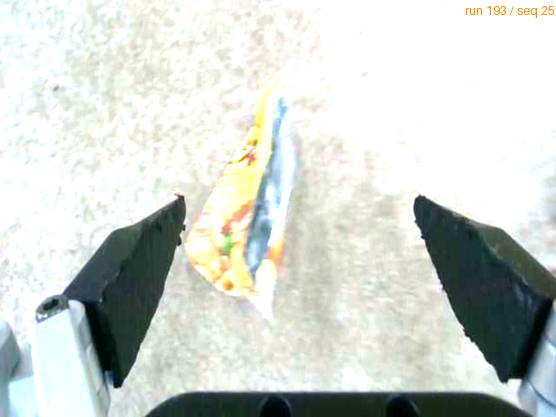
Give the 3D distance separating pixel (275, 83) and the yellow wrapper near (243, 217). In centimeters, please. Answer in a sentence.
Between pixel (275, 83) and the yellow wrapper near (243, 217), the distance is 7.4 cm.
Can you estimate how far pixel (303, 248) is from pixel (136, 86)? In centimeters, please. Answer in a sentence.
A straight line from pixel (136, 86) to pixel (303, 248) would be 13.3 cm long.
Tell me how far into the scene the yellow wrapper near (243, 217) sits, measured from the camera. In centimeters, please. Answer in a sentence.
Seen from the camera, the yellow wrapper near (243, 217) lies at a depth of 15.0 cm.
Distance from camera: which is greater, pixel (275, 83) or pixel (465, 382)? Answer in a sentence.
Of pixel (275, 83) and pixel (465, 382), the more distant from the viewpoint is pixel (275, 83).
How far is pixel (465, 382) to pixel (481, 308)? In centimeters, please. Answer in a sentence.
A string stretched from pixel (465, 382) to pixel (481, 308) would measure 8.6 cm.
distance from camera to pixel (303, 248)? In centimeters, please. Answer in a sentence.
The camera sees pixel (303, 248) at a depth of 16.2 cm.
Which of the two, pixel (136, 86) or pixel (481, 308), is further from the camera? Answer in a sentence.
Of pixel (136, 86) and pixel (481, 308), the camera is farther from pixel (136, 86).
